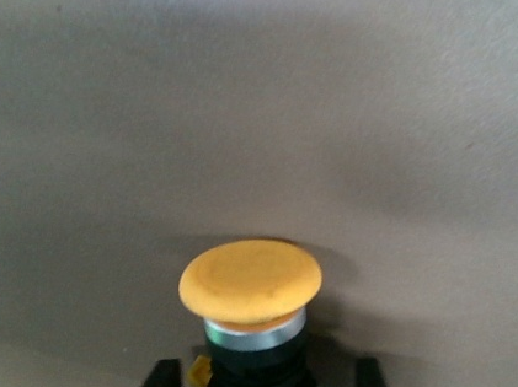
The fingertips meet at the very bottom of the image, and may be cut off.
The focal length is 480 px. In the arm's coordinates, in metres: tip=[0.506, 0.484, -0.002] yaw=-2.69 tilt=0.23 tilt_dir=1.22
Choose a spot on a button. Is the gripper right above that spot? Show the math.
Button: pixel (254, 381)
Spot straight below the gripper: (268, 378)
Gap right in the image ≈ 0.004 m
Gap up in the image ≈ 0.022 m
Image right, in the arm's axes = (cos(yaw), sin(yaw)) = (cos(-2.69), sin(-2.69)) = (-0.900, -0.436)
Image up, in the arm's axes = (-sin(yaw), cos(yaw)) = (0.436, -0.900)
Move = gap right × image right + gap up × image up = 0.004 × (-0.900, -0.436) + 0.022 × (0.436, -0.900) = (0.006, -0.022) m
New position = tip + move = (0.506, 0.484) + (0.006, -0.022) = (0.512, 0.462) m
Length of the move = √(0.006² + (-0.022)²) = 0.023 m
Lined up (within 0.02 m)? 0.023 ≥ 0.02, so no
